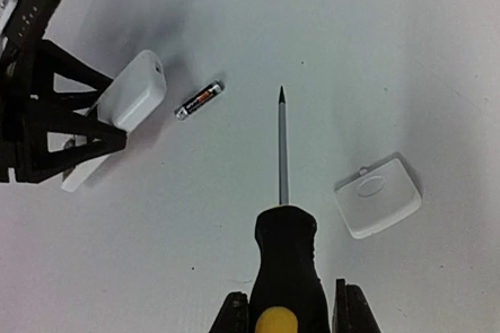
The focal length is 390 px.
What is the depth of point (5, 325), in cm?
28.1
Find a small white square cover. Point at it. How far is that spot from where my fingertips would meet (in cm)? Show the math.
Where the fingertips would meet: pixel (288, 309), depth ≈ 9.3 cm
Small white square cover: pixel (378, 196), depth ≈ 23.3 cm
Ahead = object depth - fingertip depth = 23.3 - 9.3 = 14.0 cm
Right of the fingertips ≈ 5.5 cm
Down from the fingertips ≈ 0.1 cm
Total distance = √(ahead² + right² + down²) = √(14.0² + 5.5² + 0.1²) = 15.0 cm
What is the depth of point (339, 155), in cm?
25.5
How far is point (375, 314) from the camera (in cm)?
20.9
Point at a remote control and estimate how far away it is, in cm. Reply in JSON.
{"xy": [132, 91], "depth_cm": 26.7}
